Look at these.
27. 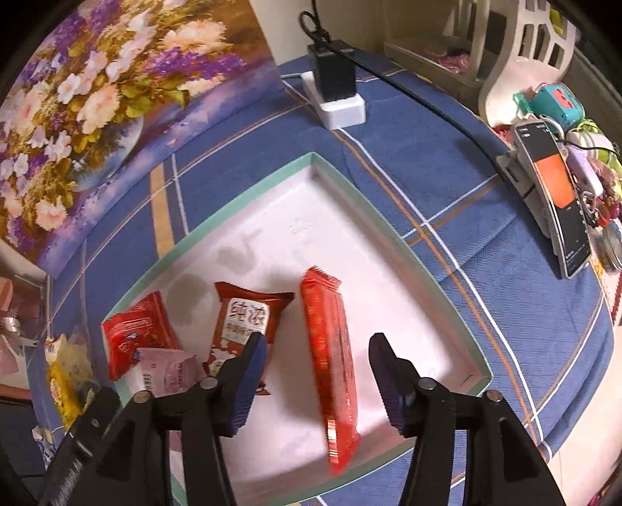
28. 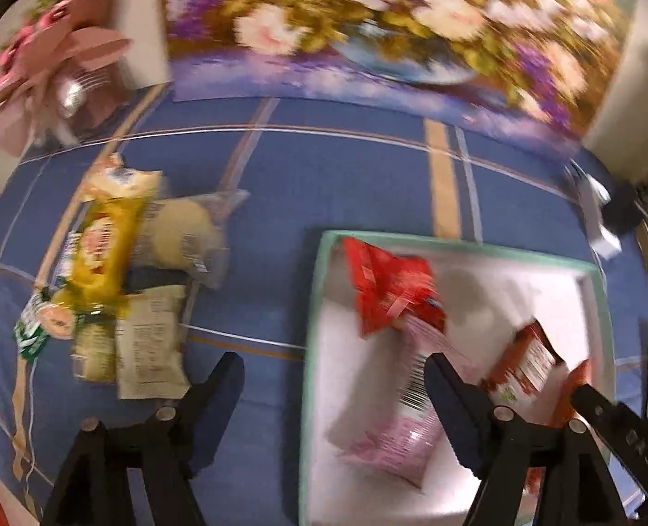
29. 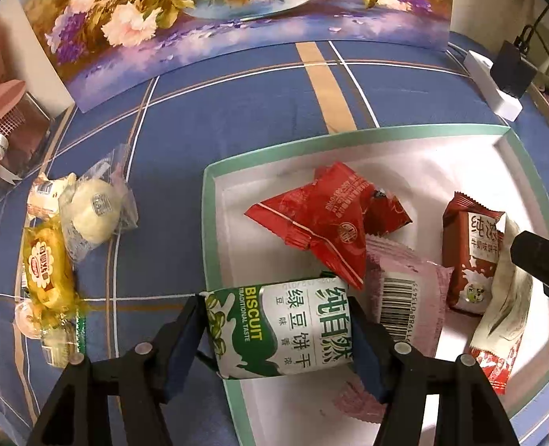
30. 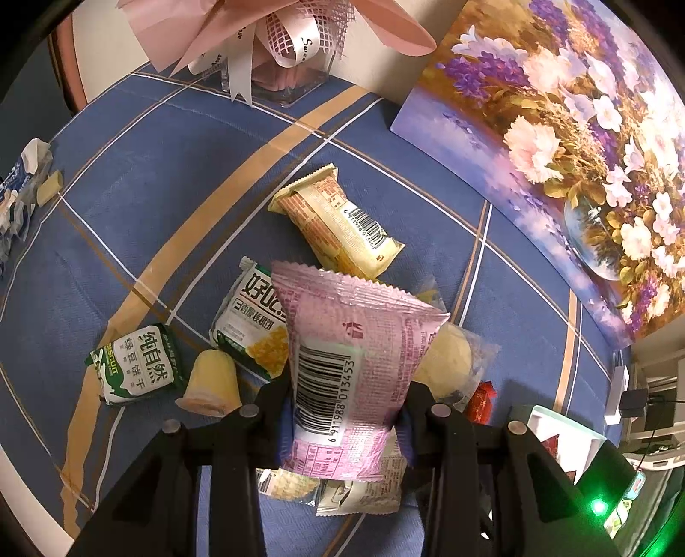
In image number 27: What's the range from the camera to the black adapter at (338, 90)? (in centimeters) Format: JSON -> {"estimate_cm": 19.5}
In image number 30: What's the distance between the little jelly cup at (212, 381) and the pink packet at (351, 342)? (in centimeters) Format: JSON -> {"estimate_cm": 9.7}
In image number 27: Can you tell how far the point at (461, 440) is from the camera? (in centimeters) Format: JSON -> {"estimate_cm": 13.0}
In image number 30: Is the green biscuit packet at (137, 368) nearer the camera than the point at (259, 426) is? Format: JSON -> {"estimate": false}
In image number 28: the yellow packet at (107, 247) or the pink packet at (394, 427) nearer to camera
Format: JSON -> {"estimate": "pink packet"}
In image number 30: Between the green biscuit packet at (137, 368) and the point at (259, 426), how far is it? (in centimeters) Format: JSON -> {"estimate_cm": 11.5}
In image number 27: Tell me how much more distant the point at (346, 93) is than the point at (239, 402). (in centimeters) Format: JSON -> {"estimate_cm": 12.9}
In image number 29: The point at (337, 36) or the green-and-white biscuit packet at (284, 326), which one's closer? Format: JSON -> {"estimate": "green-and-white biscuit packet at (284, 326)"}
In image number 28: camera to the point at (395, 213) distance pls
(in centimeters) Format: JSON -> {"estimate_cm": 24.2}
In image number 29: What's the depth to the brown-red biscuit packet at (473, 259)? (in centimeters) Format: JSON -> {"estimate_cm": 10.9}
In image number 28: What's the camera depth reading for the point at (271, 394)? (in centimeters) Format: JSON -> {"estimate_cm": 17.9}
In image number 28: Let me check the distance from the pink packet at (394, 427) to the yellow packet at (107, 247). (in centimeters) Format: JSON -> {"estimate_cm": 22.9}
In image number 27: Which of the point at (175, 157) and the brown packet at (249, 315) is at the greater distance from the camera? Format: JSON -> {"estimate": "point at (175, 157)"}
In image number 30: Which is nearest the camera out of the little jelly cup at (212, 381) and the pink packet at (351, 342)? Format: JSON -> {"estimate": "pink packet"}
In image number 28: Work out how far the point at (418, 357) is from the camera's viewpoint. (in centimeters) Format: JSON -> {"estimate_cm": 15.3}
